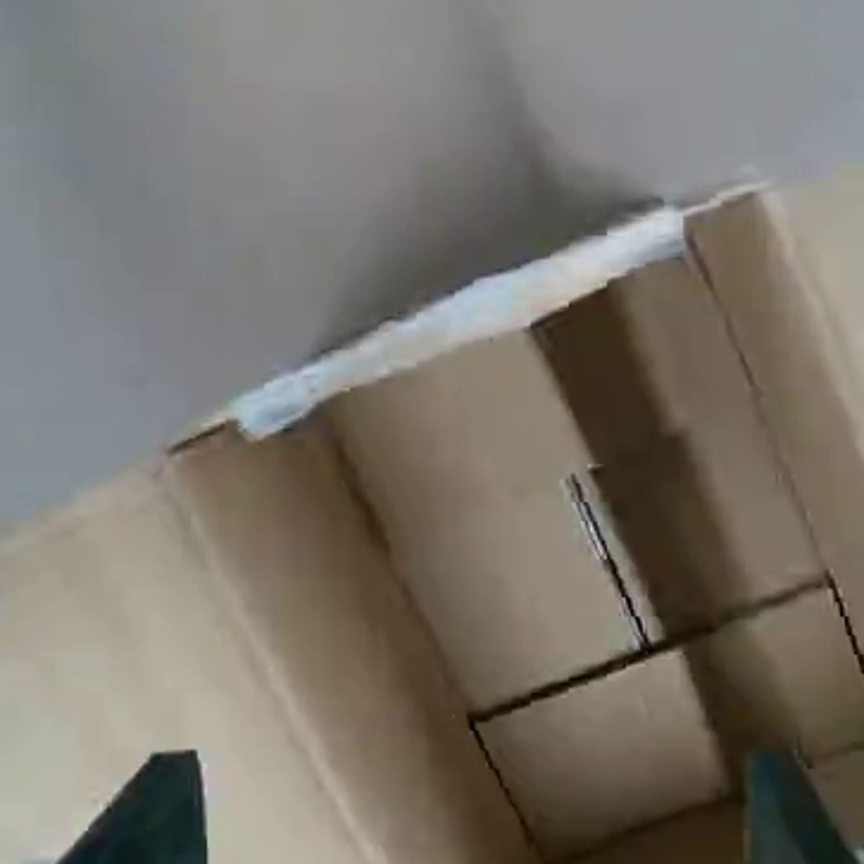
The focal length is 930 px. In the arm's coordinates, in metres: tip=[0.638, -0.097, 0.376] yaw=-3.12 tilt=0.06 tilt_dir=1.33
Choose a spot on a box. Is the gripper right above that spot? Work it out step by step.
Box: pixel (760, 472)
Going straight down, the gripper lands at: (531, 413)
Gap right in the image ≈ 0.130 m
Gap up in the image ≈ -0.035 m
Image right, in the arm's axes = (cos(yaw), sin(yaw)) = (cos(-3.12), sin(-3.12)) = (-1.000, -0.022)
Image up, in the arm's axes = (-sin(yaw), cos(yaw)) = (0.022, -1.000)
Move = gap right × image right + gap up × image up = 0.130 × (-1.000, -0.022) + (-0.035) × (0.022, -1.000) = (-0.131, 0.032) m
Target = tip + move = (0.638, -0.097) + (-0.131, 0.032) = (0.507, -0.065) m
Length of the move = √((-0.131)² + 0.032²) = 0.135 m
Lined up (within 0.02 m)? 0.135 ≥ 0.02, so no
